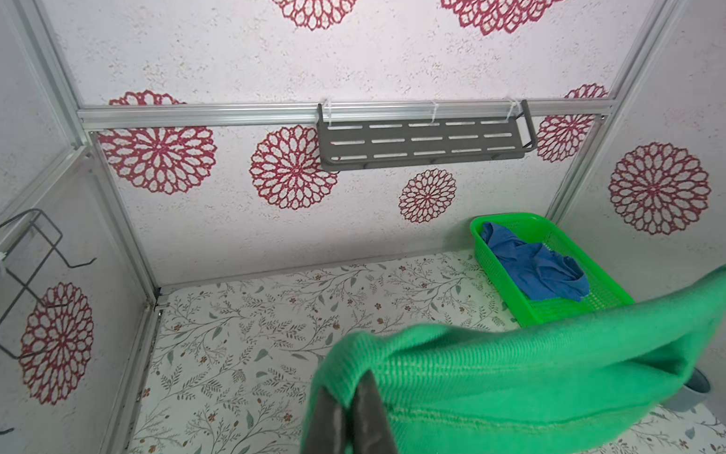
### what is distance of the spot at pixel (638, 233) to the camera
83.2 cm

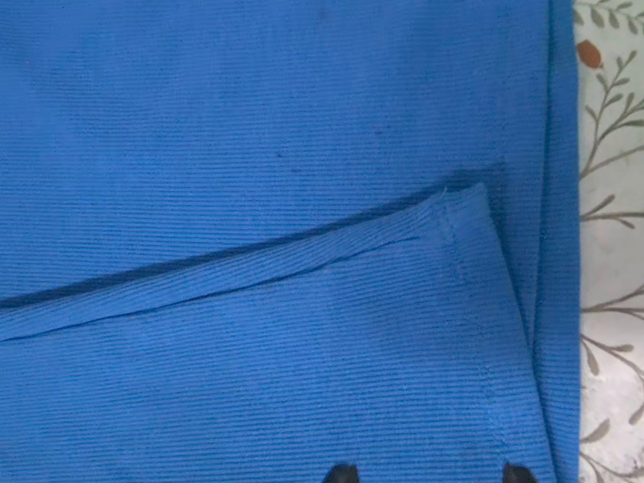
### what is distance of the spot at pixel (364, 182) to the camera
15.7 cm

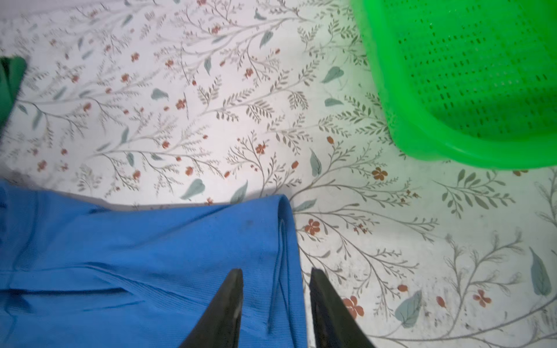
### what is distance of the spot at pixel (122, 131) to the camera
28.7 cm

